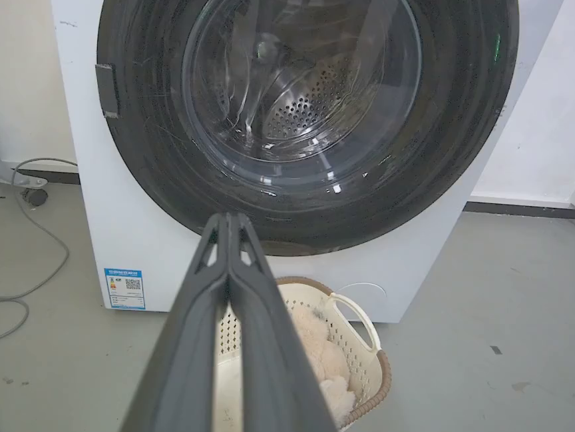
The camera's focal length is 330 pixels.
[request] For this image, is the camera closer to pixel x=148, y=291 or not, when compared with pixel x=553, y=132? Write 1 for yes and 0 for no.
[reply] 1
[request] Find the distance between pixel x=553, y=132 and pixel x=64, y=311. (in m) Round it.
[reply] 1.49 metres
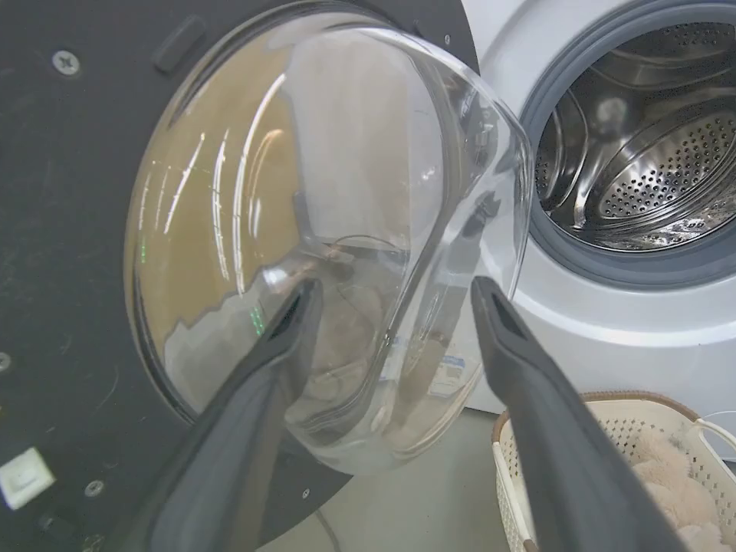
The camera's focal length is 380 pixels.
[request] For this image, is the camera closer to pixel x=228, y=195 or not, when compared with pixel x=158, y=91? Write 1 for yes and 0 for no.
[reply] 0
[request] Find the distance between pixel x=158, y=91 and pixel x=228, y=195. (in m) Round it.
[reply] 0.05 metres
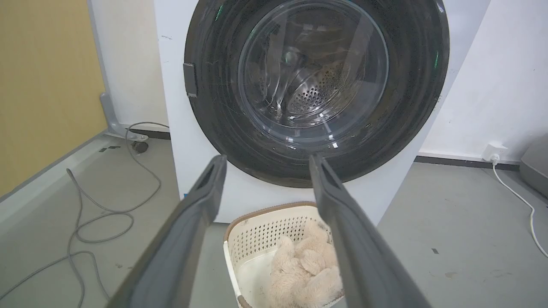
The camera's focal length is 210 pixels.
[request] For this image, is the camera closer to pixel x=211, y=51 or not, when compared with pixel x=382, y=96? Write 1 for yes and 0 for no.
[reply] 1
[request] Find the distance between pixel x=211, y=51 and pixel x=53, y=279. (in m) Round it.
[reply] 0.68 metres
